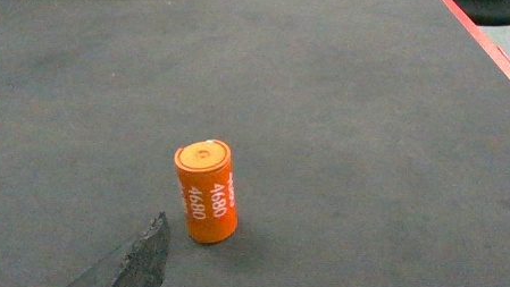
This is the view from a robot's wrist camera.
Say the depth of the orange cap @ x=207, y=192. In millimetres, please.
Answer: approx. 366mm
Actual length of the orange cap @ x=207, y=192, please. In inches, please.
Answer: approx. 3.5in
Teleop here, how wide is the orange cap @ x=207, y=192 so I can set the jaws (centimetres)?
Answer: approx. 4.1cm
